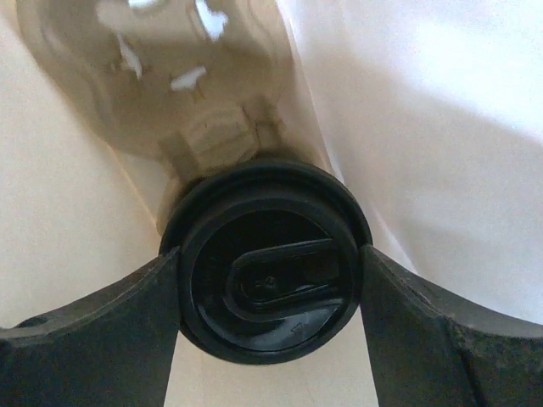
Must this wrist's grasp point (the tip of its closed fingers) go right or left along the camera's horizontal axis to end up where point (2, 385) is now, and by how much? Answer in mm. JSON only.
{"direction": "left", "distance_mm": 38}

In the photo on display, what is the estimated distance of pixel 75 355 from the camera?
0.066m

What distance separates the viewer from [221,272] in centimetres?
13.2

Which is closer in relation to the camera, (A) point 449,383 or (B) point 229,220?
(A) point 449,383

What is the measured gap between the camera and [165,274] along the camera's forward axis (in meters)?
0.121

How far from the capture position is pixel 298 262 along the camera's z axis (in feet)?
0.429

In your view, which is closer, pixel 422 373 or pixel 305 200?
pixel 422 373

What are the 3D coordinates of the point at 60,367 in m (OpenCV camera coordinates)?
(-0.036, 0.028, 0.062)

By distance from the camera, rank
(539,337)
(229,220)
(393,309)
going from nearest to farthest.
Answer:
(539,337), (393,309), (229,220)

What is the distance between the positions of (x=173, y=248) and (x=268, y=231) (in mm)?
36

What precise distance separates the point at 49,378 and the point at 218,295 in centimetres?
7.8

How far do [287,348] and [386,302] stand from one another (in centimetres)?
5.7

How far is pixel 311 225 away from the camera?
0.129m

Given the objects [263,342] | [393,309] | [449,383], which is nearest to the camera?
[449,383]

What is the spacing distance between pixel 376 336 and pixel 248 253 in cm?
5.0

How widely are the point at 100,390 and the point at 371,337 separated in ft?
0.275

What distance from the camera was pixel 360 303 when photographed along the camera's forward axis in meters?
0.141

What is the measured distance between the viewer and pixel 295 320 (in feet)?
0.467

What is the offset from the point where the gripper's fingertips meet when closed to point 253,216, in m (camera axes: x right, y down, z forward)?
(-0.006, -0.015, -0.021)

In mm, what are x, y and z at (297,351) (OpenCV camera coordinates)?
(10, 60, 148)

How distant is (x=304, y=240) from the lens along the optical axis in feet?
0.424

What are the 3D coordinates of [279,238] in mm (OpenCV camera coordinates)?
(3, 12, 130)

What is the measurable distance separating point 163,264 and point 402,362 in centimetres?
7.8

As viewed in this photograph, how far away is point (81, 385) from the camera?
0.068 meters

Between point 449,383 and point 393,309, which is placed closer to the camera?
point 449,383

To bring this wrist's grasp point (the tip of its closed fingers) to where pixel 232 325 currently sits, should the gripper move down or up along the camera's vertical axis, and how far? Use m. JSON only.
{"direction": "down", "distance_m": 0.026}

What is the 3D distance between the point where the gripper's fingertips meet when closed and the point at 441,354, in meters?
0.085
